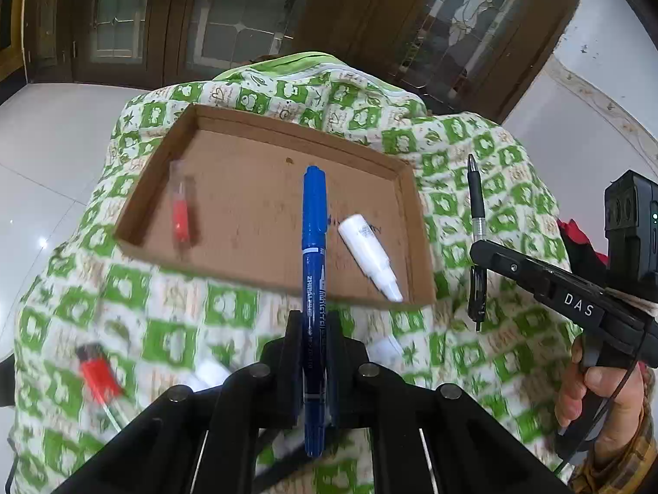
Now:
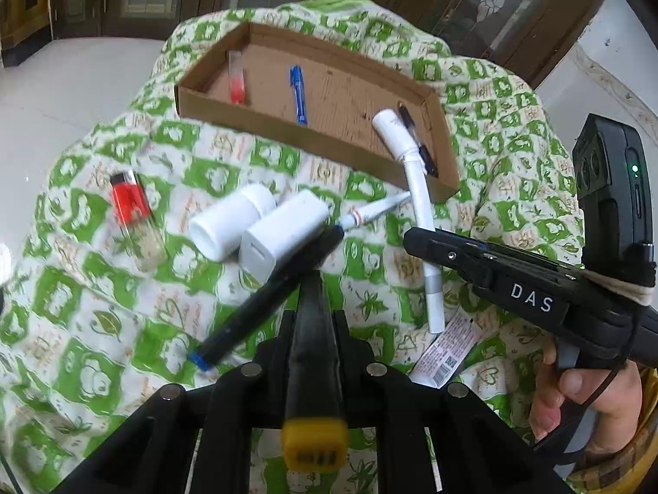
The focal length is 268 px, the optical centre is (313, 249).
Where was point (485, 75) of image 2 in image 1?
[465, 136]
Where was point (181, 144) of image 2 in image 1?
[133, 304]
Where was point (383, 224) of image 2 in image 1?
hidden
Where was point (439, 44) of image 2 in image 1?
[413, 103]
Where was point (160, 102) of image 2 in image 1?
[106, 234]
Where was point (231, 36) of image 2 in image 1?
[175, 131]
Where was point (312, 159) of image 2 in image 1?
[271, 300]
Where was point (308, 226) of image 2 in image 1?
hidden
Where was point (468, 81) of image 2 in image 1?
[446, 147]
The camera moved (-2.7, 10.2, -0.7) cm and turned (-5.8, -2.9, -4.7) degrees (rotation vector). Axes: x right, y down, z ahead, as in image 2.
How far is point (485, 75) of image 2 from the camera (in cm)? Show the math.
Match in image 1: (465, 136)
Lens distortion: too large to triangulate
Depth ≈ 28.8 cm
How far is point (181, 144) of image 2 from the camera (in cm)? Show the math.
Match in image 1: (133, 304)
Lens distortion: too large to triangulate
Depth ≈ 19.5 cm
